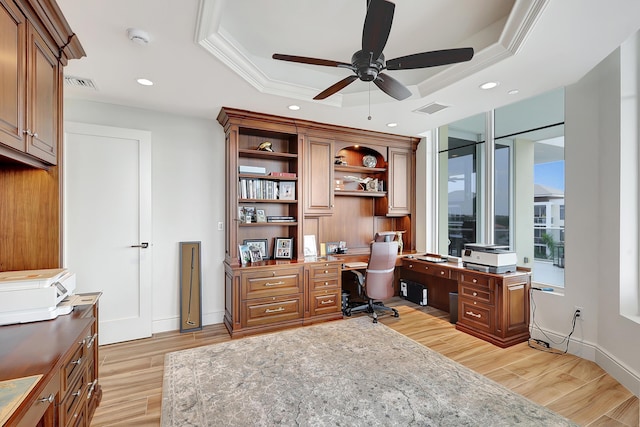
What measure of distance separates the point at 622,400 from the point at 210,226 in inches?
164

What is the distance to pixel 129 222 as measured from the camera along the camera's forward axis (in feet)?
11.1

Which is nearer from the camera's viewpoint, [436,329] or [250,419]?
[250,419]

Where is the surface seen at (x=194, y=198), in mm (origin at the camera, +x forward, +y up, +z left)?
(3752, 186, 1557)

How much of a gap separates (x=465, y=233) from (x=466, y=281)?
3.44 feet

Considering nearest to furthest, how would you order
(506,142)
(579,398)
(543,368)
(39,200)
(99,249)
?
1. (39,200)
2. (579,398)
3. (543,368)
4. (99,249)
5. (506,142)

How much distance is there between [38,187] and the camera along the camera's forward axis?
1947 mm

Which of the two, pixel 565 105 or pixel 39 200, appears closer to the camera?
pixel 39 200

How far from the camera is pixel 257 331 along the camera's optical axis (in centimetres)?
350

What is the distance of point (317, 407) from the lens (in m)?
2.15

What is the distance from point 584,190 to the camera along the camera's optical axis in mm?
2877

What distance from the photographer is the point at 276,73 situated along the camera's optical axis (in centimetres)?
309

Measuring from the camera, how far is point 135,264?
11.2 feet

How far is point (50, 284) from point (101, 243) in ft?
5.83

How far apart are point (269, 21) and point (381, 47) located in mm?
1134

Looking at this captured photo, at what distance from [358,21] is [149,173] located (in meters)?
2.69

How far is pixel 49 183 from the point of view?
1974mm

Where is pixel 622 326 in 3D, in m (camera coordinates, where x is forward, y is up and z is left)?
(2.53, -0.94, -2.53)

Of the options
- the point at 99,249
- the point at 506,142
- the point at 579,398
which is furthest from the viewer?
the point at 506,142

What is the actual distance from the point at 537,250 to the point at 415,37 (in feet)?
8.95

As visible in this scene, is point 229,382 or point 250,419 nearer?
point 250,419

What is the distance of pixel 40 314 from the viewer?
166 cm

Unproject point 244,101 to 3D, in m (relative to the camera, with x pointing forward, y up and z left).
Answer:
(3.23, 1.20, 0.81)
